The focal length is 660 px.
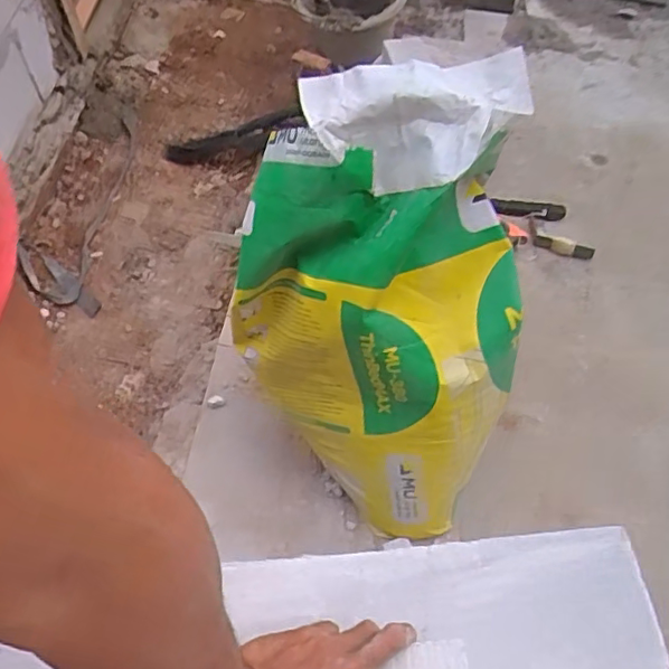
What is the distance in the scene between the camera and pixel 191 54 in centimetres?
166.0

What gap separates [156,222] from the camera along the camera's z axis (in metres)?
1.446

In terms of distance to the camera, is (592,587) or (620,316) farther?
(620,316)

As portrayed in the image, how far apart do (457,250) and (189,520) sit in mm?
524

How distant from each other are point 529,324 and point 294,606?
2.313 feet

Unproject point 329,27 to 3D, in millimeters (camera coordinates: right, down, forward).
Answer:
(-11, -699, 1494)

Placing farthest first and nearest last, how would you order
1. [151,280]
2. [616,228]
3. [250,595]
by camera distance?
1. [151,280]
2. [616,228]
3. [250,595]

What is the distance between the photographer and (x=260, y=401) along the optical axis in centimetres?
102.7

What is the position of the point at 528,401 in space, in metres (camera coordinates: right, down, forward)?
(0.305, 0.105, 1.033)

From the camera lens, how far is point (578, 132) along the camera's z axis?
4.419 ft

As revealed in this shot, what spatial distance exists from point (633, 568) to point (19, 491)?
0.565 meters

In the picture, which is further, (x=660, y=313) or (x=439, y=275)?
(x=660, y=313)

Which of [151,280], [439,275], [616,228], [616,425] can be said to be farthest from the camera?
[151,280]

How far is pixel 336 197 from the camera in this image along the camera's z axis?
0.684 meters

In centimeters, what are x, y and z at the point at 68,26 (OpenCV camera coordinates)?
(-57.9, -67.1, 143.0)

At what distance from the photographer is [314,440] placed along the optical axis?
34.02 inches

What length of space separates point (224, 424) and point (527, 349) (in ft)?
1.676

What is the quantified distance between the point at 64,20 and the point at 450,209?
3.759 feet

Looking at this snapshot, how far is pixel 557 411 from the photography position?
1030 mm

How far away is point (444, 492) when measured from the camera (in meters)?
0.836

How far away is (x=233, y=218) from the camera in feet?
4.615

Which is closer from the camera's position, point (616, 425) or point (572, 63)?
point (616, 425)

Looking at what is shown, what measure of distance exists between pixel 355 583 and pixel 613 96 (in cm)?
132.2
